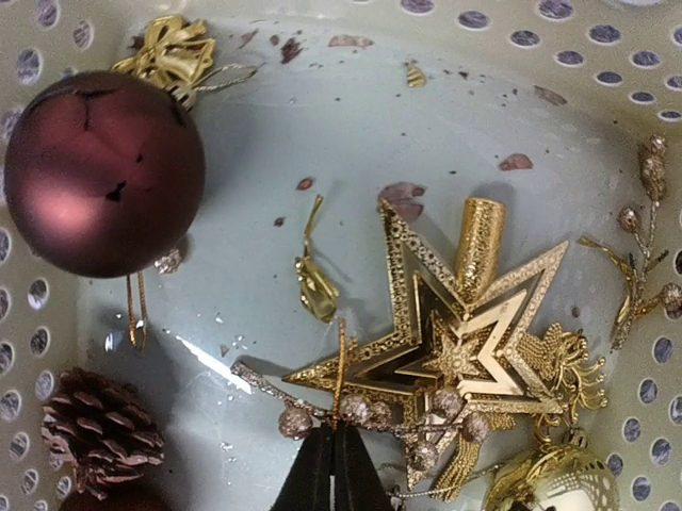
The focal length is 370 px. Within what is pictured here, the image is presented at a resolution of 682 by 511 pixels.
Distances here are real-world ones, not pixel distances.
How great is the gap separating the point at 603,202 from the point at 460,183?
0.177 ft

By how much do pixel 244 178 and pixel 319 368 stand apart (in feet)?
0.19

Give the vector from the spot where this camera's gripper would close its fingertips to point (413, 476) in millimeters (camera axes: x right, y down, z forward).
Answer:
(27, 22, 11)

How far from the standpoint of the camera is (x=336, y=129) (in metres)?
0.10

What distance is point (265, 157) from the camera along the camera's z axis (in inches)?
3.80

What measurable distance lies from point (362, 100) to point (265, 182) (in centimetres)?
3.5

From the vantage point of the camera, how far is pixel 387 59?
0.09 metres

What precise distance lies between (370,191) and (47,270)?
0.10m

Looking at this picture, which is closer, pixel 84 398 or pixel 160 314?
pixel 84 398

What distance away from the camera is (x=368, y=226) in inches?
3.87

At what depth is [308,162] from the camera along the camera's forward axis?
0.10 meters

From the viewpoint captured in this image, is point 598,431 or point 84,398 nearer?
point 84,398

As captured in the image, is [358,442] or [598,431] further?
[598,431]

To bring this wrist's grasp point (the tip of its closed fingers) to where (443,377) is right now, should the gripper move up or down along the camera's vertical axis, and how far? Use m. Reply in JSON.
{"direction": "up", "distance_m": 0.017}

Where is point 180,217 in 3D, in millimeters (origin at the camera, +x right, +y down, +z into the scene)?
(-32, -8, 72)

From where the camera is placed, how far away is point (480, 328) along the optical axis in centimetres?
9.5

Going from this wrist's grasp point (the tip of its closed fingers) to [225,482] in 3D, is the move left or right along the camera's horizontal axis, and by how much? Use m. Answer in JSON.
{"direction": "left", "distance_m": 0.038}

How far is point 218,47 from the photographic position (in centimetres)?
9.2

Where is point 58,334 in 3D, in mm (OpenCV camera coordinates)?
(-84, 24, 89)

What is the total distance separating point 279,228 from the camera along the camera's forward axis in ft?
0.32

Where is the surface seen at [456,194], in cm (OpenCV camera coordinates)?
(3.5, -1.7, 9.8)

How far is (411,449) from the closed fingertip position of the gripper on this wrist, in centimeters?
2.7

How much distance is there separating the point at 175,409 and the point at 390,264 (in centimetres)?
8.3

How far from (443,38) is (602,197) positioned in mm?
72

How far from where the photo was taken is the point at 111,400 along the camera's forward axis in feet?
0.28
